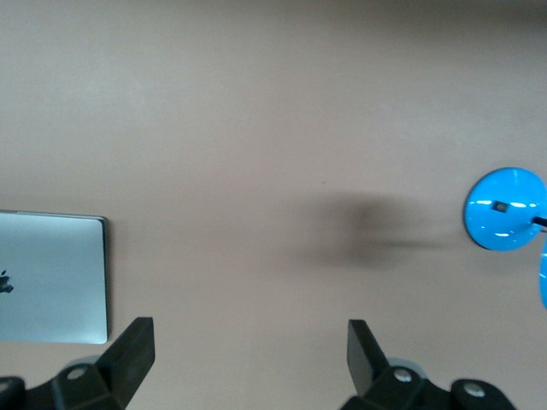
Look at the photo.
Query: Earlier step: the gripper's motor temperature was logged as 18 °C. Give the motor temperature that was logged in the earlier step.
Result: The logged motor temperature was 18 °C.
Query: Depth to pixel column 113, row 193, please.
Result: 49.6cm.
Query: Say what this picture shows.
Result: It shows a pale surface with part of a silver laptop on the left, shiny blue rounded objects on the right and black gripper fingers at the bottom.
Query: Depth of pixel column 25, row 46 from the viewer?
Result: 45.1cm.
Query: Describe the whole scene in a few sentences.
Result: A silver laptop with a dark apple logo lies at the left edge of a plain, pale surface, partly out of view. Shiny blue rounded objects are at the right edge, with a blurry shadow to their left. Two black gripper fingers reach in from the bottom of the picture.
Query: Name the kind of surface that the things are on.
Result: They are on a plain, smooth-looking beige-grey surface.
